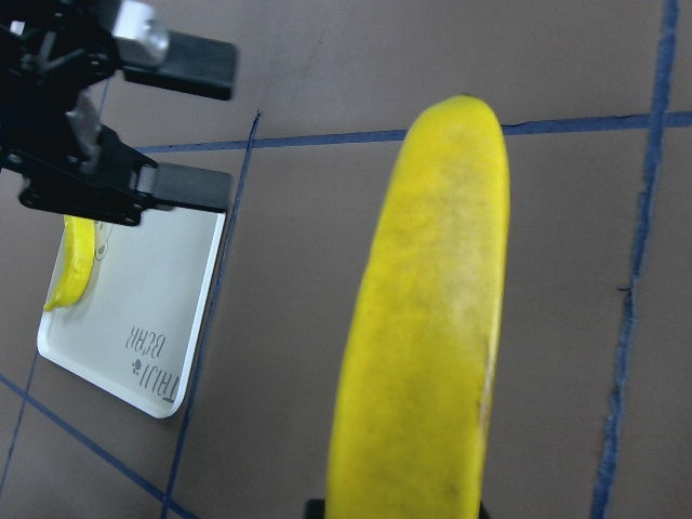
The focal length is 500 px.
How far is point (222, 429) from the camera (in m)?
0.507
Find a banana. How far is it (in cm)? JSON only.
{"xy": [407, 449], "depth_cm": 10.3}
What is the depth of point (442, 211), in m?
0.118
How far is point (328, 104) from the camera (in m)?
0.509
